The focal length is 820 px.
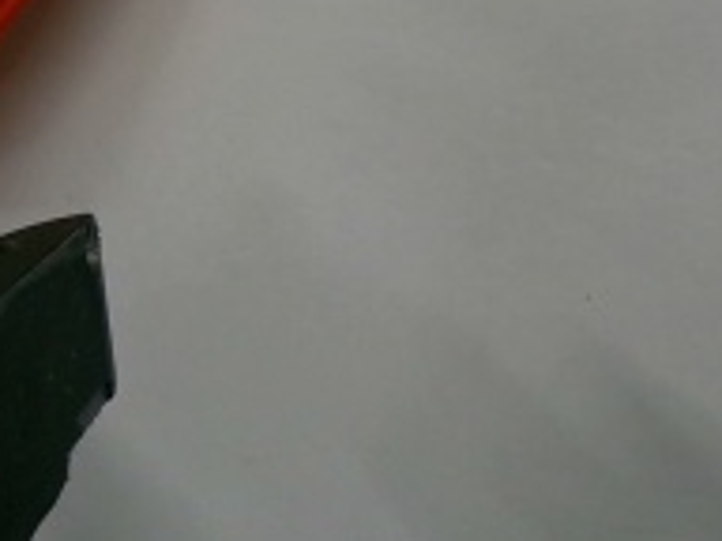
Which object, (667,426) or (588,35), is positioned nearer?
(667,426)

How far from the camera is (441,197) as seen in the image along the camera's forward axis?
0.520ft

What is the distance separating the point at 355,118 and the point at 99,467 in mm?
81

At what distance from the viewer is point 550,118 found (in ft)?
0.533

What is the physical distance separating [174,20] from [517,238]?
0.094 m

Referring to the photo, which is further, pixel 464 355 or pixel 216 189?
pixel 216 189

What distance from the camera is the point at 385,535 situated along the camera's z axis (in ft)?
0.442

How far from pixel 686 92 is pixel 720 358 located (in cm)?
5.7

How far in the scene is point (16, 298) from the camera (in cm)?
7.6

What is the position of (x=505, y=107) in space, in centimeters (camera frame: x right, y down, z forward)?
(3.0, -3.4, 16.5)

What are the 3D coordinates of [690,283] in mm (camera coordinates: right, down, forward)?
(60, 2, 145)

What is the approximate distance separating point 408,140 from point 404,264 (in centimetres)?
2.8

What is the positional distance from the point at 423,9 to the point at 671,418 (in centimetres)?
10.1

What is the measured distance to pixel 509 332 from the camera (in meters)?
0.146

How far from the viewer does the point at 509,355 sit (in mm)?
144

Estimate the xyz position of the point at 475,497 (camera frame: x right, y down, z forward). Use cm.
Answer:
(1.9, 3.7, 13.5)

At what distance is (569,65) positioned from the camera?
0.168 meters

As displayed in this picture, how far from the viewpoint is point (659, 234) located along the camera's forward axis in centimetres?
15.0

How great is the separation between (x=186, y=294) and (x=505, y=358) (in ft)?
0.198

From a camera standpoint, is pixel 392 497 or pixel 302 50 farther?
pixel 302 50

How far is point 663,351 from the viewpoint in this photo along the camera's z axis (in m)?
0.141
